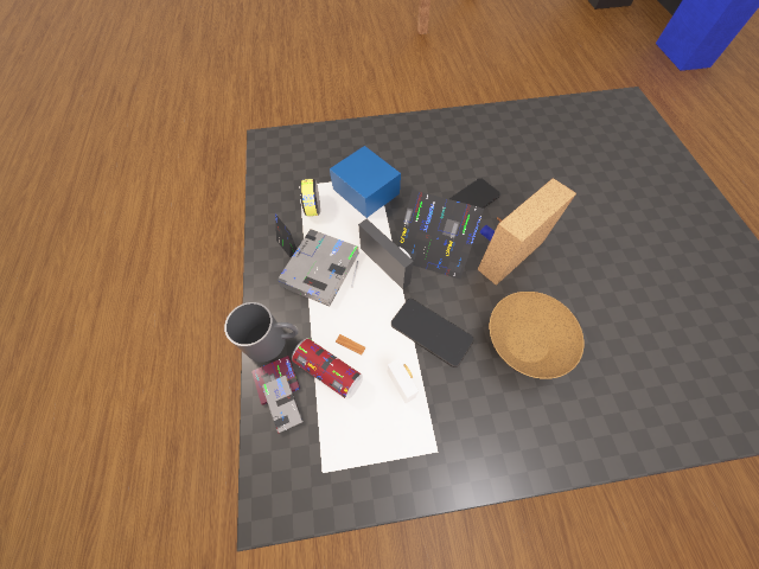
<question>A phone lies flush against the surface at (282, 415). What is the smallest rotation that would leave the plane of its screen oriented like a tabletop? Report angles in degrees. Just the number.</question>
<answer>11</answer>
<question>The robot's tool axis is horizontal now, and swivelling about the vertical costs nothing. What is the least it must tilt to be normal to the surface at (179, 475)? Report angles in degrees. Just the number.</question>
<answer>90</answer>
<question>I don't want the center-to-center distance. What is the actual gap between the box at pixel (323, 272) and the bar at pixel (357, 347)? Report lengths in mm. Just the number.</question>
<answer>67</answer>
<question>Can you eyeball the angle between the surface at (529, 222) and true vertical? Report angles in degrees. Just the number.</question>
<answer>90</answer>
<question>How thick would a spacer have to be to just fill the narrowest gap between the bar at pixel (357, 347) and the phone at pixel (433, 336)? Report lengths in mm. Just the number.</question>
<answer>68</answer>
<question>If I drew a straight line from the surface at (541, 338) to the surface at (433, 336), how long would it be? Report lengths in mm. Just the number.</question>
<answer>218</answer>
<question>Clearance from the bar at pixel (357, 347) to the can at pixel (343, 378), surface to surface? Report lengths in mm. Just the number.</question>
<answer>32</answer>
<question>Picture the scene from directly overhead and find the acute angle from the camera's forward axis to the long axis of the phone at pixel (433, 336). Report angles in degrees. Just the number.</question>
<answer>54</answer>
